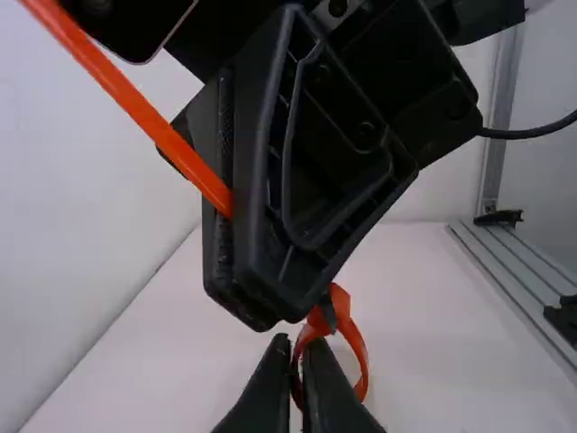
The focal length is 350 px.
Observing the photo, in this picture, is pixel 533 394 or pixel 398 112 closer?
pixel 398 112

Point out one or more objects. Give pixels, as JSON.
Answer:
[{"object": "red cable tie", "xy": [347, 335]}]

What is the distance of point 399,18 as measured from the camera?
11.2cm

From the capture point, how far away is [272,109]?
78mm

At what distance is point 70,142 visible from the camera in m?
0.541

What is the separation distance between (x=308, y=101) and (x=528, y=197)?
0.900 metres

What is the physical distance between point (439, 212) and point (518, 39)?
0.420 m

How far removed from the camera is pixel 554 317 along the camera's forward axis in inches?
19.33

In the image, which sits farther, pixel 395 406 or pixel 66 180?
pixel 66 180

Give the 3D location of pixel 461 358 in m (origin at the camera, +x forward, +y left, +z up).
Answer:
(0.479, -0.226, -0.190)

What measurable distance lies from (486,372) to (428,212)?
53.6 cm

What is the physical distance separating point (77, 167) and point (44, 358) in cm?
28.2

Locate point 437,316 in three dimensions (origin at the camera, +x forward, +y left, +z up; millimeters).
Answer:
(569, -229, -156)

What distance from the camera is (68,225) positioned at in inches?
20.86

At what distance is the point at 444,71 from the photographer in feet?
0.388

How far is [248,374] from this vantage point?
0.475 meters

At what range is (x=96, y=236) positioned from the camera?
590mm

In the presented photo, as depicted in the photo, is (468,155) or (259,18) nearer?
(259,18)
